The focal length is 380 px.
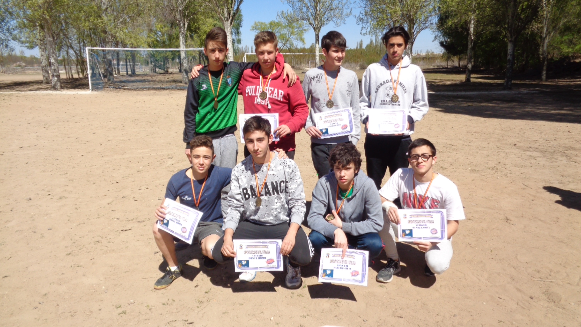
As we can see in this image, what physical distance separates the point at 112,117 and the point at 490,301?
39.0 ft

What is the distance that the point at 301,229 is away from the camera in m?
3.42

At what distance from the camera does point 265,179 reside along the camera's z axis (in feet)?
11.2

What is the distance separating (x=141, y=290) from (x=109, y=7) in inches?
1097

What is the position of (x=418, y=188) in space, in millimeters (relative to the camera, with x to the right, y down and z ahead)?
(1179, 227, 3533)

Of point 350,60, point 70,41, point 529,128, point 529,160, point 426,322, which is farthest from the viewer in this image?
point 350,60

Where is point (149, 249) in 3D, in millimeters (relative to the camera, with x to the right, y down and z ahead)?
(-1533, 933, 4160)

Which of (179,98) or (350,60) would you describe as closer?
(179,98)

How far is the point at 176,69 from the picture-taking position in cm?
2453

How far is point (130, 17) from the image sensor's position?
91.6ft

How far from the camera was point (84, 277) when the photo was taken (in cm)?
360

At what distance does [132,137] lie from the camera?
9.59 metres

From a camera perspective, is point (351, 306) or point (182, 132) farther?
point (182, 132)

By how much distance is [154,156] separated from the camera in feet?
25.5

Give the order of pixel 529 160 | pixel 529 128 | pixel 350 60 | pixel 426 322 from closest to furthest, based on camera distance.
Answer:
pixel 426 322 → pixel 529 160 → pixel 529 128 → pixel 350 60

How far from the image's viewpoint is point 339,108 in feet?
12.9

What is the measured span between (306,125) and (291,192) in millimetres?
918

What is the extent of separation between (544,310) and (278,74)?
304 centimetres

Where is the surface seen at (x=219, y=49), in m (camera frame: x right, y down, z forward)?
(-0.69, -1.09, 3.69)

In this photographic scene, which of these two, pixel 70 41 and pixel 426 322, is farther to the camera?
pixel 70 41

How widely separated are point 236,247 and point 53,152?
672 cm

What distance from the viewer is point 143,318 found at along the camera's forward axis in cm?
304

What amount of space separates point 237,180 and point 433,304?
1961 millimetres
